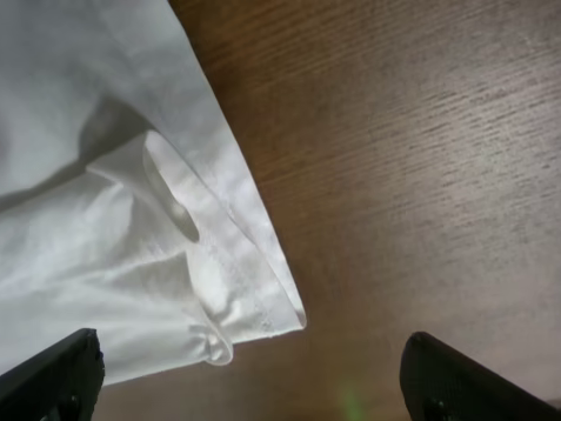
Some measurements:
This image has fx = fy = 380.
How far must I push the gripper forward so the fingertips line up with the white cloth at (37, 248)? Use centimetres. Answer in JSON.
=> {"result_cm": 7.2}
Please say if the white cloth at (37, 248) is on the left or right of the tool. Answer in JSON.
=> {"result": "left"}
